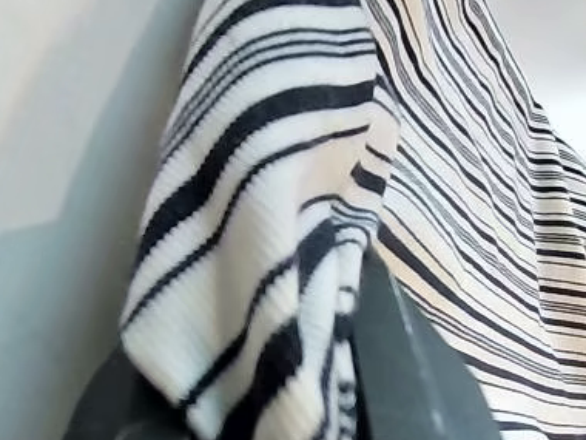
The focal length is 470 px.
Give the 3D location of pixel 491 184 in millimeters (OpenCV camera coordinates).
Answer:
(94, -17, 222)

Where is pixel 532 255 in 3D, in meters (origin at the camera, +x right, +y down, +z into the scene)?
(0.131, 0.019, 0.257)

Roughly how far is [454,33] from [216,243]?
18.0 centimetres

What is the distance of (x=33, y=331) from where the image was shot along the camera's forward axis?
0.259ft

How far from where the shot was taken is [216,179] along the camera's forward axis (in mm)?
62

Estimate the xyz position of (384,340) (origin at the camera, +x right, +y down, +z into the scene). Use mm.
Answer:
(12, 16, 63)

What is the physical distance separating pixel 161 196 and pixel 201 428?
0.104 feet

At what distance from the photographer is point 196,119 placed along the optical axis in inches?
2.68

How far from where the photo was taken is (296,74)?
0.219 feet

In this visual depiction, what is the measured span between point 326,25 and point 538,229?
0.806ft

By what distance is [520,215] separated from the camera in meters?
0.251

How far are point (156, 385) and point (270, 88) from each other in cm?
4.3

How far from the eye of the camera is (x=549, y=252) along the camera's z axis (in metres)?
0.273

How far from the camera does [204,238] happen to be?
0.062 metres

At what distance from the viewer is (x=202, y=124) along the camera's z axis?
67mm

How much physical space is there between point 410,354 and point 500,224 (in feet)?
0.595

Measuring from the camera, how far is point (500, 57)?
0.817 feet

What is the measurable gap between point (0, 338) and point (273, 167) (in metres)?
0.054
